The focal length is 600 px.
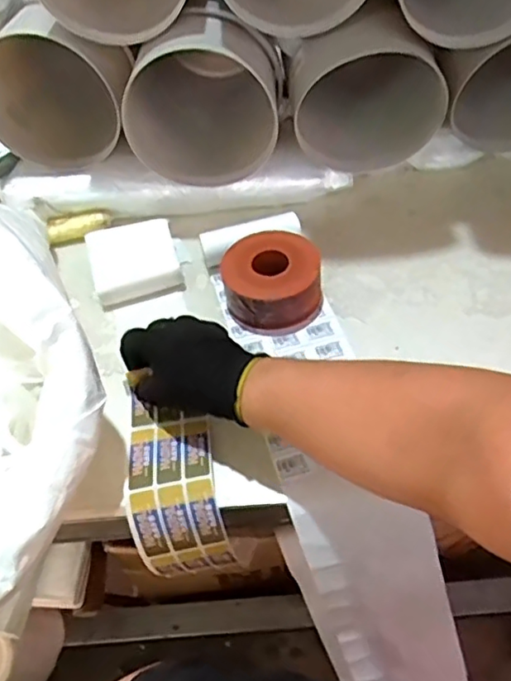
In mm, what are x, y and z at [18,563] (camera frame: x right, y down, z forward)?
(-158, 148, 399)

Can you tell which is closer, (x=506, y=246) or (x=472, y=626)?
(x=506, y=246)

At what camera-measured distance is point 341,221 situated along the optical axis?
705mm

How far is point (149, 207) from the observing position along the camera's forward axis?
71.2cm

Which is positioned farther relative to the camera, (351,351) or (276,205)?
(276,205)

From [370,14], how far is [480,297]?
30.6cm

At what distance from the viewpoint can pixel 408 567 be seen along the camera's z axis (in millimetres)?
514

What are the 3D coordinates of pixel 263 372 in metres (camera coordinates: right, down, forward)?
(0.006, 0.024, 0.447)

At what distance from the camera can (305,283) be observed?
58.9 centimetres

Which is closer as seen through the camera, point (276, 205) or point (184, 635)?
point (276, 205)

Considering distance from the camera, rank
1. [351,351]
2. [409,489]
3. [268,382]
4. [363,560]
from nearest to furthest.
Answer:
[409,489] < [268,382] < [363,560] < [351,351]

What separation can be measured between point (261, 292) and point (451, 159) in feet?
1.082

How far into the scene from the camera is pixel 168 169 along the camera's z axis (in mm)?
686

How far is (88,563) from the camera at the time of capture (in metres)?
0.743

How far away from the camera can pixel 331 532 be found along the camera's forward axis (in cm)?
49.2

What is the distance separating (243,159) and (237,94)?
86 millimetres

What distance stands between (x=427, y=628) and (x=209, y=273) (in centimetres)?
42.1

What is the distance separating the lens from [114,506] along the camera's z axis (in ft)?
1.645

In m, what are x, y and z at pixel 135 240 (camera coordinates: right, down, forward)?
(-0.135, -0.113, 0.674)

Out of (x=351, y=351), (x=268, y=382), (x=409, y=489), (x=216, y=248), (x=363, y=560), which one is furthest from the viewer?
(x=216, y=248)

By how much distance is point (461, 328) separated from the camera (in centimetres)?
59.2

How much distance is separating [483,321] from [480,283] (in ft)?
0.177

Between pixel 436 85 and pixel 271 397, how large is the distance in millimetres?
409
